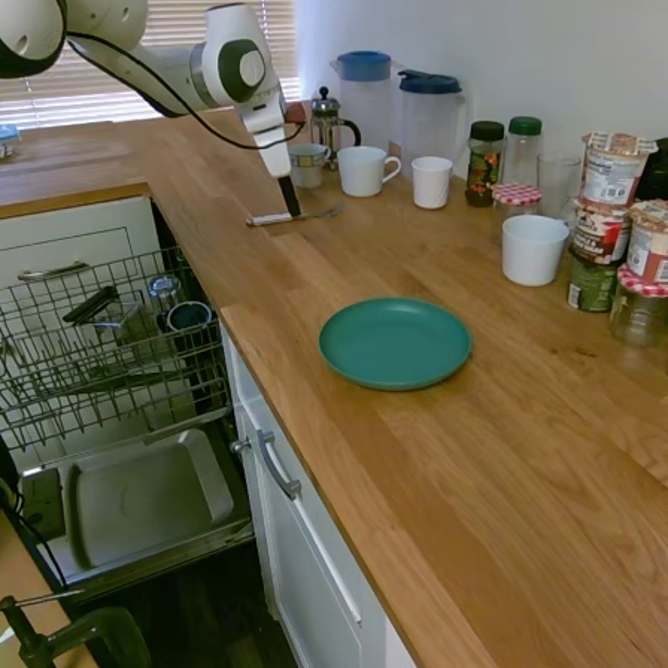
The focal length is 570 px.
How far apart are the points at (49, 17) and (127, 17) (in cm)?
16.3
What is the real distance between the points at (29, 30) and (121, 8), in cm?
17.5
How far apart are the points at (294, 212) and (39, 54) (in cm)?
57.5
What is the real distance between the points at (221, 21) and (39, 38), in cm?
42.1
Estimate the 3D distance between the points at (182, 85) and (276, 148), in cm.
16.4
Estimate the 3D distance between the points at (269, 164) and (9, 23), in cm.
49.2
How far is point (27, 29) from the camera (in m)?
0.472
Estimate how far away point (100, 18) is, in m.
0.607
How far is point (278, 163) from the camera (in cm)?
93.9
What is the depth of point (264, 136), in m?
0.922
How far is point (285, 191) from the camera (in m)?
1.014
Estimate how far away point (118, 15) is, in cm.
62.1
